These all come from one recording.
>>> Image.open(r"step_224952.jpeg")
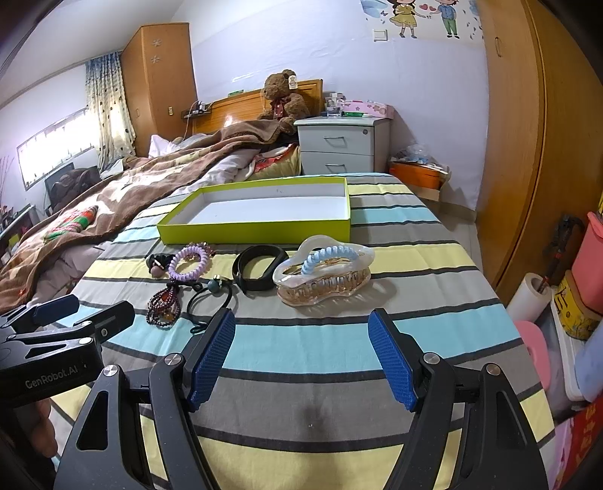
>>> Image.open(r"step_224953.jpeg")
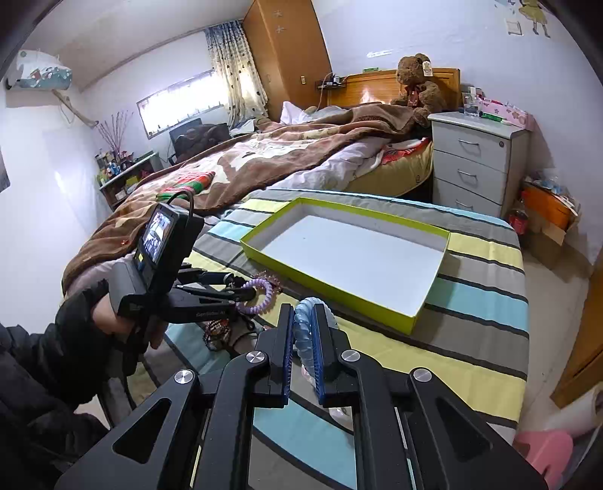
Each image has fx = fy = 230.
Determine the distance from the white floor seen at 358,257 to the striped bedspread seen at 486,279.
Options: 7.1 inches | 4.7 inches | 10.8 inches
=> 7.1 inches
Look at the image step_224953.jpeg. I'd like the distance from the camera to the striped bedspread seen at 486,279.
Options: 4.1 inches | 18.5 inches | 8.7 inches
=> 8.7 inches
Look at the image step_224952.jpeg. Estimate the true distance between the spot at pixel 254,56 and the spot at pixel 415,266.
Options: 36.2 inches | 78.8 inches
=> 78.8 inches
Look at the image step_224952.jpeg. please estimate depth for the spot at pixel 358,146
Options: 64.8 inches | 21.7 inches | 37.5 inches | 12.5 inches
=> 37.5 inches
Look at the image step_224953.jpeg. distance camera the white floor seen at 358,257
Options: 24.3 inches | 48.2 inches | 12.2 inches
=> 12.2 inches
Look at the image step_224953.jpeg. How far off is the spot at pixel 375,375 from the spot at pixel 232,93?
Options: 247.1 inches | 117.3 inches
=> 117.3 inches
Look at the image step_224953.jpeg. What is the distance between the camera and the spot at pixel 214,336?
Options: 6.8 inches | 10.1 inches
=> 10.1 inches
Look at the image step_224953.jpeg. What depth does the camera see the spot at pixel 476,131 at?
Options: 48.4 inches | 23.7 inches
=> 23.7 inches
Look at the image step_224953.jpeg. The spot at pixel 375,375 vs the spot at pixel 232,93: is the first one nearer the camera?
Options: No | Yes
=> Yes
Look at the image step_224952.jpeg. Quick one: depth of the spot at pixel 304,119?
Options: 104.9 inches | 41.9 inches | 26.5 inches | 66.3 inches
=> 41.9 inches
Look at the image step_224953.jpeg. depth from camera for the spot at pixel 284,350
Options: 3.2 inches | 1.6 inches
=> 3.2 inches
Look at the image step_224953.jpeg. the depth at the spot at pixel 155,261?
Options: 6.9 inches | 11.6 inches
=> 6.9 inches
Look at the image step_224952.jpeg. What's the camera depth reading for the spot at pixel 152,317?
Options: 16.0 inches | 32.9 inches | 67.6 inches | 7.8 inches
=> 7.8 inches
